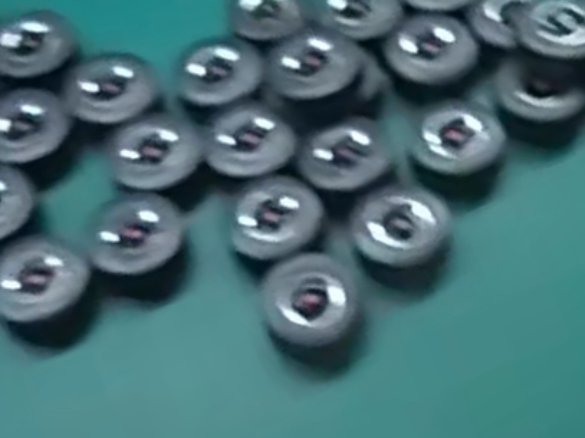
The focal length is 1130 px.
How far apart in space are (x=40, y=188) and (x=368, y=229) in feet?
0.46

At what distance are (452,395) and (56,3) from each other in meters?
0.43

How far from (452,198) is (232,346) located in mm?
106

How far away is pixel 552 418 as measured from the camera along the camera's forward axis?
17.39 inches

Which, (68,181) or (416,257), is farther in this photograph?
(68,181)

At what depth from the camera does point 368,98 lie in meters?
0.46

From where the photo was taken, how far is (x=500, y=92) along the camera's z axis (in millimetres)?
457

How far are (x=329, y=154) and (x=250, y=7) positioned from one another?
8.4cm

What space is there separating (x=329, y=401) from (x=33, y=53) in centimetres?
19.2

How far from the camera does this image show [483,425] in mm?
443

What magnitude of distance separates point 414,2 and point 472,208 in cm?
9.7

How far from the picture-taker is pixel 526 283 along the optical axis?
0.45 meters

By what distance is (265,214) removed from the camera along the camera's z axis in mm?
431

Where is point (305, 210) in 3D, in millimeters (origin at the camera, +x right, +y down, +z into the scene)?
(5, -3, 430)

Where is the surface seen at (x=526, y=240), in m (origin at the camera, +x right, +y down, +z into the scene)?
(0.094, 0.009, 0.450)

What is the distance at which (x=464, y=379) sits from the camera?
1.455 feet

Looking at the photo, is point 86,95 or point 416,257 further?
point 86,95

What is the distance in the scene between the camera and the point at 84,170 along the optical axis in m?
0.47

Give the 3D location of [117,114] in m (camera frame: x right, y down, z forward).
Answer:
(-0.071, -0.043, 0.465)

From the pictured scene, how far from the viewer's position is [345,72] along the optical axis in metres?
0.45
